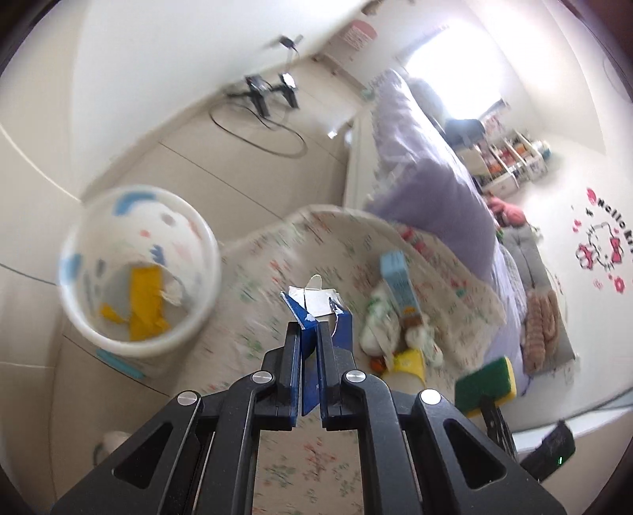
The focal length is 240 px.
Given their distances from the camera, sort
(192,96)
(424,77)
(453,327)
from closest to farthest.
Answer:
(453,327) < (192,96) < (424,77)

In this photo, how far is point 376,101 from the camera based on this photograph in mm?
1006

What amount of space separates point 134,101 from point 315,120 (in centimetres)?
107.3

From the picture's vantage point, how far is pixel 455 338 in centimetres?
40.6

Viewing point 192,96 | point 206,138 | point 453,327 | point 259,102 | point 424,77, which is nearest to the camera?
point 453,327

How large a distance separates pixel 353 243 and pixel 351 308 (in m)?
0.100

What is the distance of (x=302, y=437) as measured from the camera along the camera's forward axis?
0.215 m

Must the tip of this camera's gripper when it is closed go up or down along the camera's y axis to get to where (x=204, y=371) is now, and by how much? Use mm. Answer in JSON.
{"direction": "down", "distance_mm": 62}

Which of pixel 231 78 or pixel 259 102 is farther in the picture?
pixel 259 102

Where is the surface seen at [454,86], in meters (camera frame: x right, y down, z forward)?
(1.755, -2.183, 1.944)

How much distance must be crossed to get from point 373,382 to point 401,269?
0.250 metres

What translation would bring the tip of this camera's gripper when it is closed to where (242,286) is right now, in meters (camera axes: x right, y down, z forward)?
(-0.077, -0.012, 0.138)

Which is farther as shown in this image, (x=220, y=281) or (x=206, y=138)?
(x=206, y=138)

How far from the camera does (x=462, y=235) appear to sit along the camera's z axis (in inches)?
12.76

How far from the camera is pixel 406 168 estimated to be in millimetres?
332

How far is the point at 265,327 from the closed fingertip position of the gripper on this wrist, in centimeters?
12.3

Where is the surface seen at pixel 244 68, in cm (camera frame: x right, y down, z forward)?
(-27.5, -83.5, 74.6)

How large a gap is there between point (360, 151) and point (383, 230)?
84.8cm

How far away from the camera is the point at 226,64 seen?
581mm

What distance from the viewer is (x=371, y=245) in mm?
358

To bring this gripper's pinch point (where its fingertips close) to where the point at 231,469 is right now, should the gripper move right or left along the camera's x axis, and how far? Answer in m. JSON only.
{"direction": "left", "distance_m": 0.017}

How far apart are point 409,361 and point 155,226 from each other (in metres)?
0.382

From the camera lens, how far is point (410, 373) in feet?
0.901

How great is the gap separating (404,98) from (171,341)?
1.257m

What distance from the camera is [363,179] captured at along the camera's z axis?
0.841 m

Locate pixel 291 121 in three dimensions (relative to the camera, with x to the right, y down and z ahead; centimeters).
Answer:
(-8.8, -70.6, 102.6)

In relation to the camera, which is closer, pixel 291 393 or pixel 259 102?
pixel 291 393
